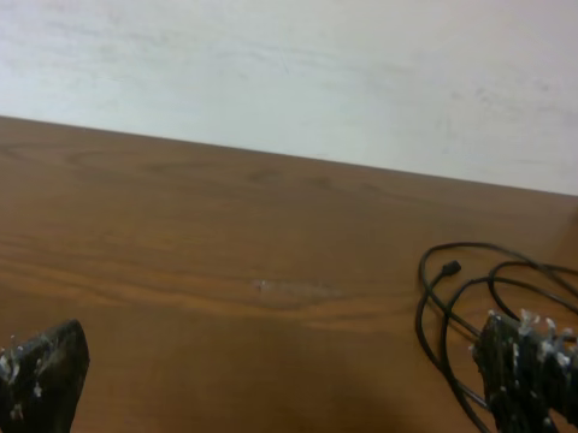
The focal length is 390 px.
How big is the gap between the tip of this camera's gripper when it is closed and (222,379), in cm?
19.3

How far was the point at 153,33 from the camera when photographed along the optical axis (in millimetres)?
517

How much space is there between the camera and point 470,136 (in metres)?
0.61

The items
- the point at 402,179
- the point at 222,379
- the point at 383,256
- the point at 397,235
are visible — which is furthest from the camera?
the point at 402,179

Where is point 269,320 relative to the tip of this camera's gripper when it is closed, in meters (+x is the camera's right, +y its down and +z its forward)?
(-0.013, 0.051, 0.224)

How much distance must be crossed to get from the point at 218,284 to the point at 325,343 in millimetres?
106

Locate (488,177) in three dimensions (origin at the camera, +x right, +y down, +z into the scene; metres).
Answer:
(0.326, -0.064, 0.650)

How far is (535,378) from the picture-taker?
76 millimetres

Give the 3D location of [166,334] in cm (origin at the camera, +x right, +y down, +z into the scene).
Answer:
(-9.2, 8.9, 28.9)

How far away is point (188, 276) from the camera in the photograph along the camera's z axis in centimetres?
34.7

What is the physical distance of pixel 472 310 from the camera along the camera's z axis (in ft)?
1.22

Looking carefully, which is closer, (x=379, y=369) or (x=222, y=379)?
(x=222, y=379)

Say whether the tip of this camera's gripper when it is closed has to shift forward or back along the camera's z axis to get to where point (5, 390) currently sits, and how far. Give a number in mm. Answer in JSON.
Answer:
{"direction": "back", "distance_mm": 29}

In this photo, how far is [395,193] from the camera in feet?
1.83

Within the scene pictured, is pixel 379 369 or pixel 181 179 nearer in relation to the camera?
pixel 379 369

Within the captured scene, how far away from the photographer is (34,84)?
0.54 metres

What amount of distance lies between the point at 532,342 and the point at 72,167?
51.0 cm

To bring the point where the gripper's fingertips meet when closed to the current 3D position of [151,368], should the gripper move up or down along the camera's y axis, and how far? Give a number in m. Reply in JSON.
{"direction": "down", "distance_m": 0.070}

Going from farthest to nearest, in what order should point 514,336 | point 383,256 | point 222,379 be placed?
point 383,256 → point 222,379 → point 514,336

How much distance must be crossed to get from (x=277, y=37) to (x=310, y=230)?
27.6cm

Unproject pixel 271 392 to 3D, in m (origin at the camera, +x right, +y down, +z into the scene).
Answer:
(-0.012, 0.120, 0.265)

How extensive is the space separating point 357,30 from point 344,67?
0.05 m

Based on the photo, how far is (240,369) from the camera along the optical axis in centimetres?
27.5

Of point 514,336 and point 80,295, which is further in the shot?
point 80,295

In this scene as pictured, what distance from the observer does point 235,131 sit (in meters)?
0.59

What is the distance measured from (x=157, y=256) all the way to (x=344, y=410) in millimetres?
209

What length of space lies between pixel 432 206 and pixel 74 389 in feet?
1.71
